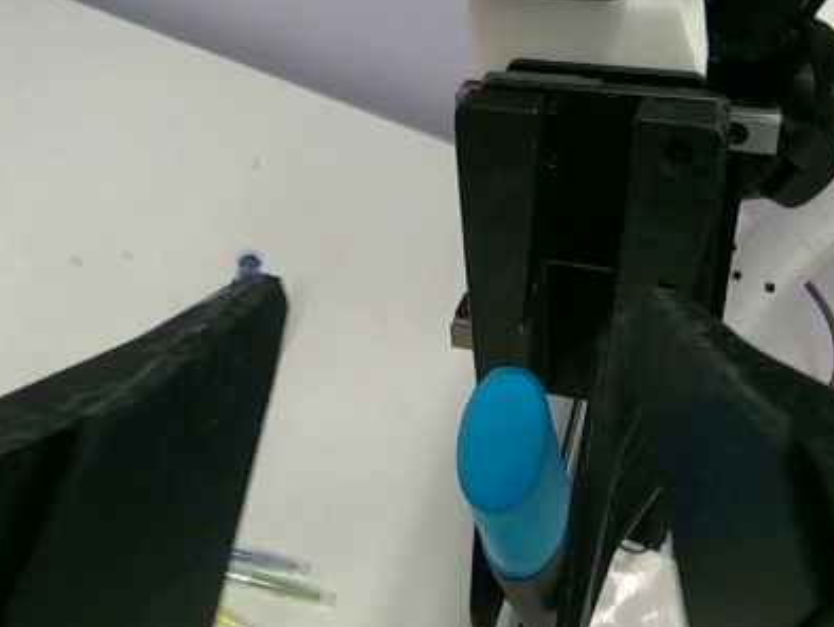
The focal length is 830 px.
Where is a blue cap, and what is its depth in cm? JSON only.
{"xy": [511, 462], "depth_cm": 13.9}
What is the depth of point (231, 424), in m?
0.122
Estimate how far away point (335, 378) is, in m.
0.630
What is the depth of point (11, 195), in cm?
67.5
